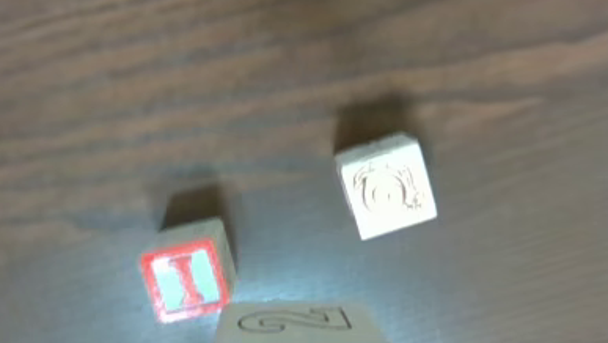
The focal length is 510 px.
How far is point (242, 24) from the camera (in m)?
0.20
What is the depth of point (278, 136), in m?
0.21
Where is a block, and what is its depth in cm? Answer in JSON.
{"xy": [380, 169], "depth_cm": 18.8}
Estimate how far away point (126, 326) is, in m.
0.24
